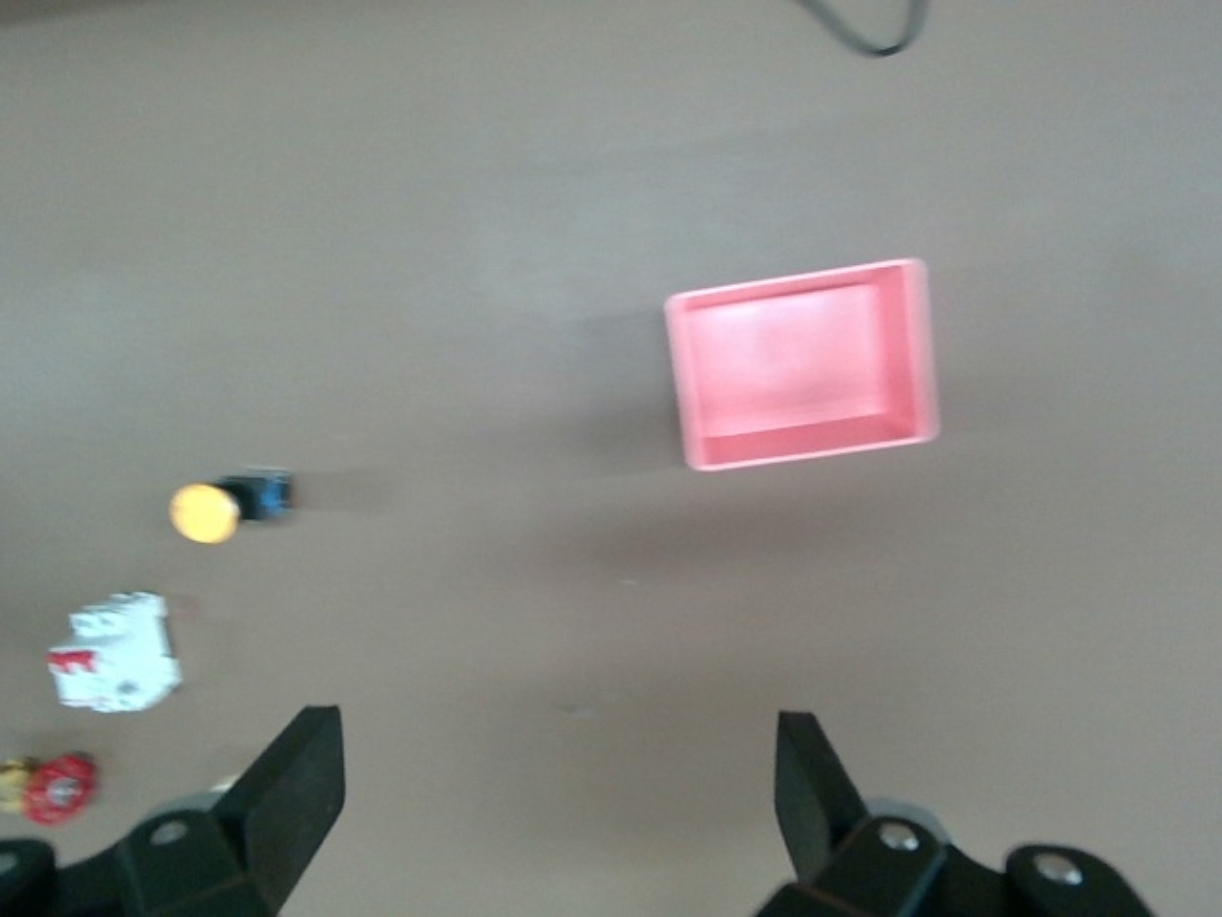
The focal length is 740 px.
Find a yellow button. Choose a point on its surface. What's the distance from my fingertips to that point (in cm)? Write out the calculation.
Where the fingertips would meet: at (567, 730), depth ≈ 16.4 cm
Yellow button: at (205, 514), depth ≈ 46.8 cm
Forward = object depth − fingertip depth = 46.8 − 16.4 = 30.4 cm
Right of the fingertips ≈ -25.1 cm
Down from the fingertips ≈ -2.6 cm
Distance = √(forward² + right² + down²) = √(30.4² + (-25.1)² + (-2.6)²) = 39.5 cm
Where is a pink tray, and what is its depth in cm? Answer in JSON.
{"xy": [812, 363], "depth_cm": 50.5}
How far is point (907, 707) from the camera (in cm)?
54.3
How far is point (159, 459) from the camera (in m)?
0.550
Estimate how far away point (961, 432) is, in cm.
50.7
